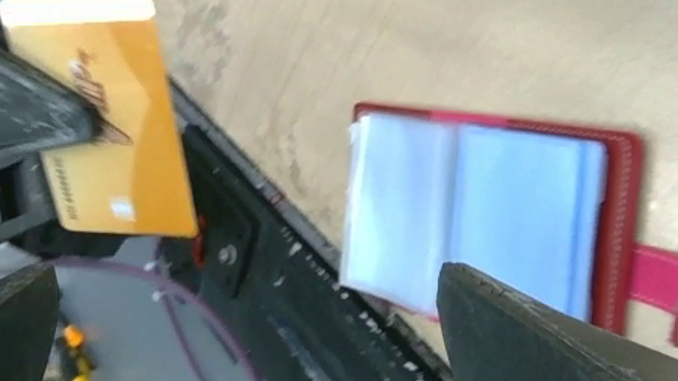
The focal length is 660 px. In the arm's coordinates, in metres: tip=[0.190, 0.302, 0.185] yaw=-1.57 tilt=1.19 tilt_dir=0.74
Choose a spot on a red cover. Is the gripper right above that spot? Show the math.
Red cover: at (619, 210)
Where the gripper would land: (654, 227)
Error right in the image ≈ -0.009 m
Error up in the image ≈ 0.005 m
Image right, in the arm's axes = (cos(yaw), sin(yaw)) = (cos(-1.57), sin(-1.57)) = (0.001, -1.000)
Image up, in the arm's axes = (-sin(yaw), cos(yaw)) = (1.000, 0.001)
Move = error right × image right + error up × image up = -0.009 × (0.001, -1.000) + 0.005 × (1.000, 0.001) = (0.005, 0.009) m
Target = tip + move = (0.190, 0.302) + (0.005, 0.009) = (0.195, 0.311) m
Length of the move = √(0.005² + 0.009²) = 0.010 m
Lined up (within 0.02 m)? 0.010 < 0.02, so yes
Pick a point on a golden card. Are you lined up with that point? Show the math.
Golden card: at (82, 34)
Where the gripper would land: (654, 227)
Error right in the image ≈ -0.075 m
Error up in the image ≈ 0.064 m
Image right, in the arm's axes = (cos(yaw), sin(yaw)) = (cos(-1.57), sin(-1.57)) = (0.001, -1.000)
Image up, in the arm's axes = (-sin(yaw), cos(yaw)) = (1.000, 0.001)
Move = error right × image right + error up × image up = -0.075 × (0.001, -1.000) + 0.064 × (1.000, 0.001) = (0.064, 0.075) m
Target = tip + move = (0.190, 0.302) + (0.064, 0.075) = (0.254, 0.377) m
Length of the move = √(0.064² + 0.075²) = 0.099 m
Lined up (within 0.02 m)? 0.099 ≥ 0.02, so no
